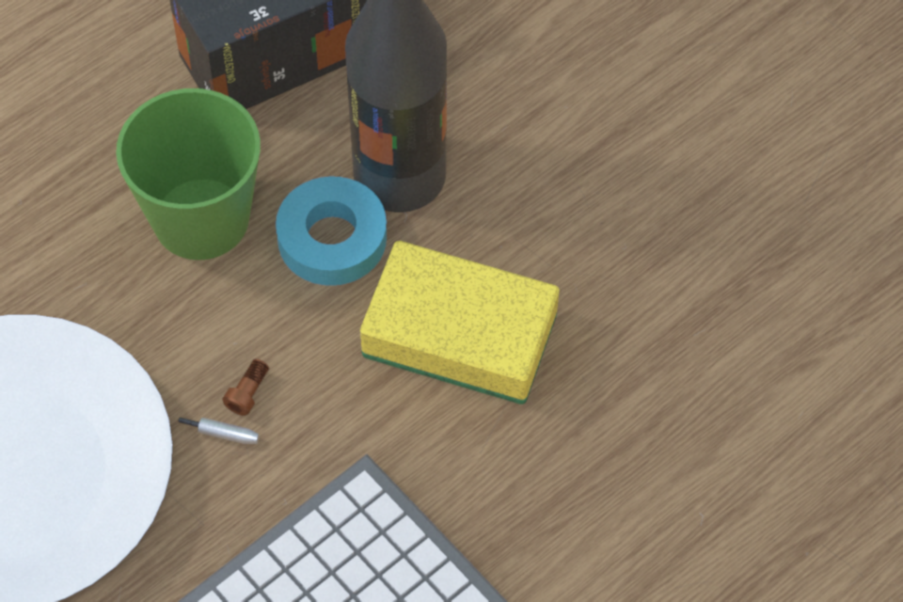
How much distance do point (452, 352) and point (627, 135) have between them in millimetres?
215

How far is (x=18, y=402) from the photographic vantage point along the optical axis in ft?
4.287

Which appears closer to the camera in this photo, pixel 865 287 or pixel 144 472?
pixel 144 472

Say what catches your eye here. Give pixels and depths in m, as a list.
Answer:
- sponge [459,322]: 1.301 m
- bolt [245,388]: 1.300 m

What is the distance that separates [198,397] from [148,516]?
0.095 meters

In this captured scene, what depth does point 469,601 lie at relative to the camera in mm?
1231

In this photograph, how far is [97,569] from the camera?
1.234 metres

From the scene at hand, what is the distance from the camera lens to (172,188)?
1381 millimetres

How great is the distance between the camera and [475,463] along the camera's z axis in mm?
1293

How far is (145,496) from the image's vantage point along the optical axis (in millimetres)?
1261

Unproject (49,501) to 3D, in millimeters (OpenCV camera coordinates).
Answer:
(-237, 118, 1274)

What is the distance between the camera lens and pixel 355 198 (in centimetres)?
136.2

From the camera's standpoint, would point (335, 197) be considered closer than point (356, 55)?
No

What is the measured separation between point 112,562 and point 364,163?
0.965ft

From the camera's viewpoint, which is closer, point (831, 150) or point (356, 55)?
point (356, 55)

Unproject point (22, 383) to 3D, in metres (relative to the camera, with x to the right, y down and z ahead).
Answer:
(-0.260, 0.050, 1.311)

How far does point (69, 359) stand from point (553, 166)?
1.093 feet

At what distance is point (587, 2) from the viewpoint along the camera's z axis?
146.2 centimetres
